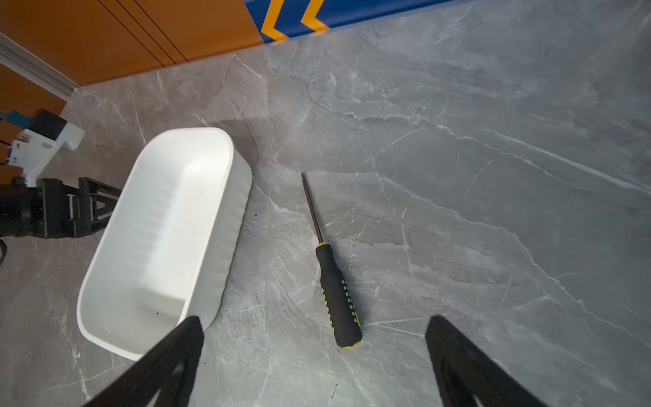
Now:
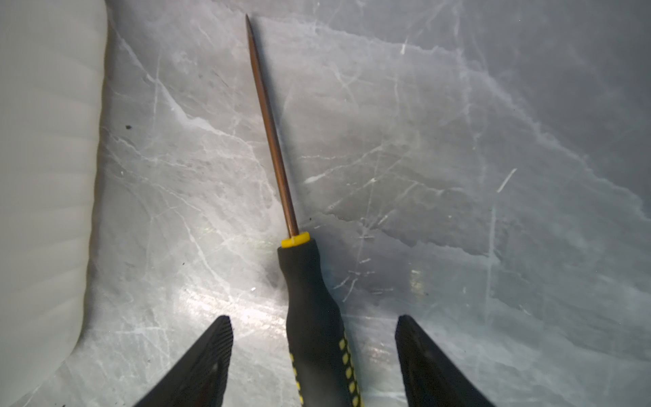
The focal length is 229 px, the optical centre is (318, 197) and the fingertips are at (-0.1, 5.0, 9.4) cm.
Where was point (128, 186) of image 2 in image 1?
[253, 238]
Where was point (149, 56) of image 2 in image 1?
[266, 189]
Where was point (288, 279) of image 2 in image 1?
[320, 261]
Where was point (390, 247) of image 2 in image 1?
[363, 247]
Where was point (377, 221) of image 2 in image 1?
[356, 237]
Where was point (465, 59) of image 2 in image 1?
[379, 174]
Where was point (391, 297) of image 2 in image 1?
[367, 271]
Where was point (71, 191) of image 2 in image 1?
[233, 239]
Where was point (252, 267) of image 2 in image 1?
[304, 266]
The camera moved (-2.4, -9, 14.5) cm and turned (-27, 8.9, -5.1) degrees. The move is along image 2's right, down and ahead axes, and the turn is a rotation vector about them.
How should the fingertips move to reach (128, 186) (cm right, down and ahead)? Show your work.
Same point in image 1: (253, 238)
Lens distortion: small
With the camera's turn undone = (253, 238) rotated by (27, -8.9, 5.1) degrees = (210, 118)
Parallax in x = 210 - 128 = 82 px
Pixels from centre = 210 - 318 = -108 px
Depth = (focal length * move right - pixels from centre * move ahead) / parallax = (229 * (-2.4) - (-108) * 14.5) / 82 = (-549.6 - (-1566)) / 82 = 1016.4 / 82 = 12.4 cm
Right of the camera = (x - centre x) * depth / focal length = (128 - 318) * 12.4 / 229 = -10.3 cm
Down from the camera = (y - centre y) * depth / focal length = (186 - 197) * 12.4 / 229 = -0.6 cm
From the fingertips = (right, down, depth) - fingertips = (-10.3, -0.6, 12.4) - (-0.1, 5.0, 9.4) = (-10.2, -5.6, 3.0) cm
Would closing now pinch that exact spot? no
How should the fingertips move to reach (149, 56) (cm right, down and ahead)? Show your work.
Same point in image 1: (266, 189)
Lens distortion: small
With the camera's turn undone = (266, 189) rotated by (27, -8.9, 5.1) degrees = (222, 58)
Parallax in x = 222 - 149 = 73 px
Pixels from centre = 222 - 318 = -96 px
Depth = (focal length * move right - pixels from centre * move ahead) / parallax = (229 * (-2.4) - (-96) * 14.5) / 73 = (-549.6 - (-1392)) / 73 = 842.4 / 73 = 11.5 cm
Right of the camera ≈ -8.5 cm
Down from the camera ≈ -6.7 cm
From the fingertips = (right, down, depth) - fingertips = (-8.5, -6.7, 11.5) - (-0.1, 5.0, 9.4) = (-8.4, -11.7, 2.1) cm
Would closing now pinch that exact spot? no
